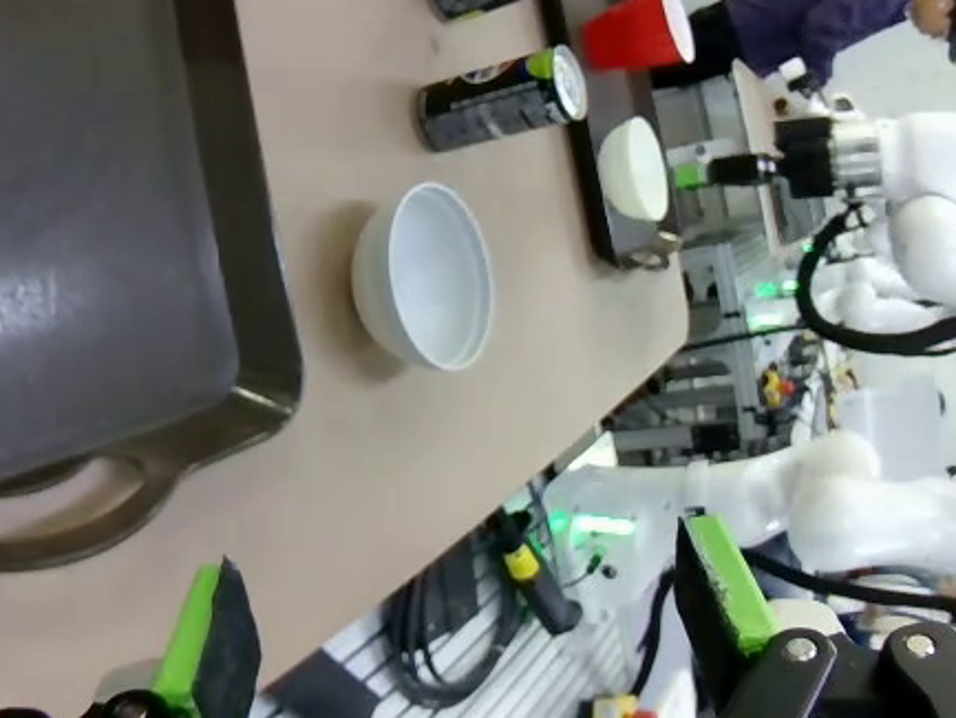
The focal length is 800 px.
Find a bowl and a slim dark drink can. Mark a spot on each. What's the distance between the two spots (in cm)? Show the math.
Bowl: pixel (422, 288), depth ≈ 51.6 cm
Slim dark drink can: pixel (530, 91), depth ≈ 51.5 cm
Difference in the image plane ≈ 14.6 cm
Depth difference = 51.6 − 51.5 = 0.1 cm
Straight-line distance = √(difference in the image plane² + depth difference²) = √(14.6² + 0.1²) = 14.6 cm
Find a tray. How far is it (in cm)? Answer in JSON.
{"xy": [1, 250], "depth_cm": 28.2}
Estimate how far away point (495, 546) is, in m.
0.820
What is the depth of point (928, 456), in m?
2.063
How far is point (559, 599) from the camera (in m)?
0.857
